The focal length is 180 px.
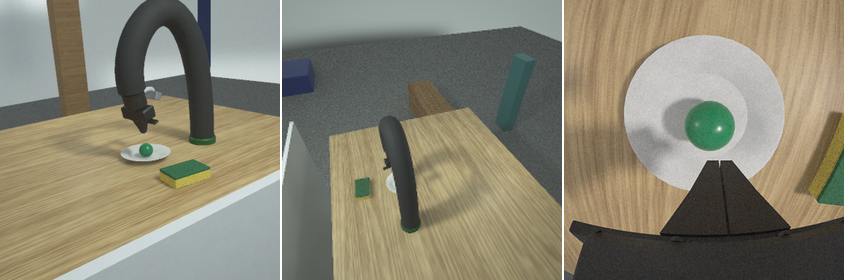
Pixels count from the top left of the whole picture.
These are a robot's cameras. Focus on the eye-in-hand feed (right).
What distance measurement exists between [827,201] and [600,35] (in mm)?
323

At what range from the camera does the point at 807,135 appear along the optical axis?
0.588ft

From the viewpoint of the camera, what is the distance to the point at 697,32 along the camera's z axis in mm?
146

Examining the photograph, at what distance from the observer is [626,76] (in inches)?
6.27

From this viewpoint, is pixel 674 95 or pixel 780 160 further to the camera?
pixel 780 160

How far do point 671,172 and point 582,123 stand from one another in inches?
4.81

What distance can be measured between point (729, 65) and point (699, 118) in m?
0.06

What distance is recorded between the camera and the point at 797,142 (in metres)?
0.18

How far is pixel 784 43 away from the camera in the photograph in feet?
0.48

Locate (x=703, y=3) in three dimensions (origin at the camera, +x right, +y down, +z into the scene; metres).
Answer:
(0.000, -0.131, 0.136)

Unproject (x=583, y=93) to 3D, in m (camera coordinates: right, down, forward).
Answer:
(-0.135, -0.053, 0.163)

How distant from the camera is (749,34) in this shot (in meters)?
0.15

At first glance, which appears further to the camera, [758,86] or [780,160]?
[780,160]

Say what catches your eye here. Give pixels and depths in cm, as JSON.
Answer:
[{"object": "ball", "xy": [709, 125], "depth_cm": 12.9}, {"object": "plate", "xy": [694, 83], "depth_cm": 15.9}]

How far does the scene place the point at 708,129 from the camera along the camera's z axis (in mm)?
129

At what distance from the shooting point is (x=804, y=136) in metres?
0.18

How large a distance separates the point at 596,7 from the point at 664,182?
0.22m
